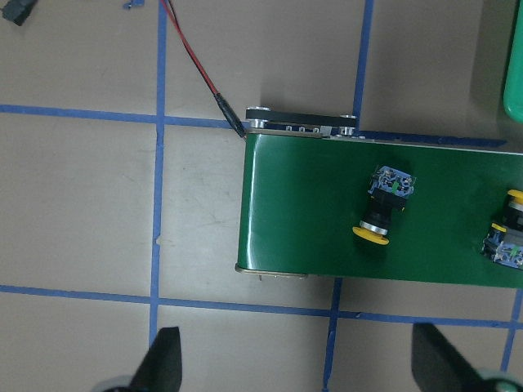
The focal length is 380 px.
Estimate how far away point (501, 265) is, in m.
0.412
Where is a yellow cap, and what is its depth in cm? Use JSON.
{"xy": [360, 232], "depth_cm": 39.5}
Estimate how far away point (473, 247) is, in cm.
41.0
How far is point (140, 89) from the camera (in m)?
0.458
